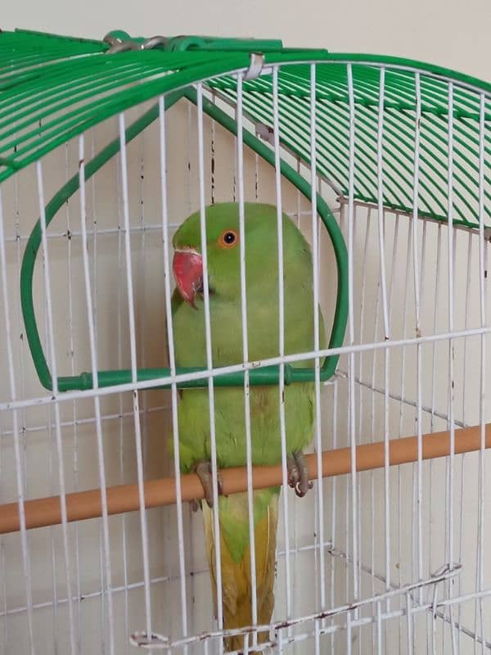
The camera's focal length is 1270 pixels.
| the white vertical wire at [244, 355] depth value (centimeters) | 50.0 |
